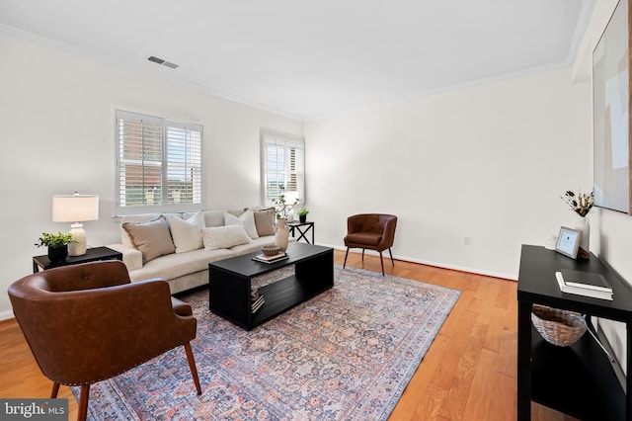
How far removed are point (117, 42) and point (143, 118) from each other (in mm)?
863

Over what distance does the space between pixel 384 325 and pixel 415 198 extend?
2.54 m

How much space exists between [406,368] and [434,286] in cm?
178

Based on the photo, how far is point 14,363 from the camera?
1.99 metres

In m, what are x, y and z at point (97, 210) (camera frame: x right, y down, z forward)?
(-2.16, 0.00, 2.73)

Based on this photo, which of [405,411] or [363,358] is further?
[363,358]

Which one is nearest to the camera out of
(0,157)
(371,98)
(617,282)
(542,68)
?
(617,282)

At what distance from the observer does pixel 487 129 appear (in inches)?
150

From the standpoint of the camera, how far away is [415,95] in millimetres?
4348

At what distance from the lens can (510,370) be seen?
1.90 meters

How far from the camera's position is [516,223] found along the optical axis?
3.65m

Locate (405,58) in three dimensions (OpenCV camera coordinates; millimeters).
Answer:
(1040, -1764, 3223)

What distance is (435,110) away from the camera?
421cm

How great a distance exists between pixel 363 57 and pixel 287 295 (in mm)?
2832

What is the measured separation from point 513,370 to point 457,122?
3.28 m

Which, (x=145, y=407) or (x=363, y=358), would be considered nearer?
(x=145, y=407)

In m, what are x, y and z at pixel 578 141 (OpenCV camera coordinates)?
(3.06, -0.80, 3.24)

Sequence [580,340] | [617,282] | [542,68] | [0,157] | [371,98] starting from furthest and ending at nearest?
1. [371,98]
2. [542,68]
3. [0,157]
4. [580,340]
5. [617,282]

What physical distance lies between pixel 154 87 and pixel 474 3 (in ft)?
11.9

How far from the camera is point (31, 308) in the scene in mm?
1198

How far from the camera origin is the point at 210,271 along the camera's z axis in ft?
8.93

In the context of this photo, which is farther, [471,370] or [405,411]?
[471,370]

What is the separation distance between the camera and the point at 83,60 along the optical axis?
3.00 metres
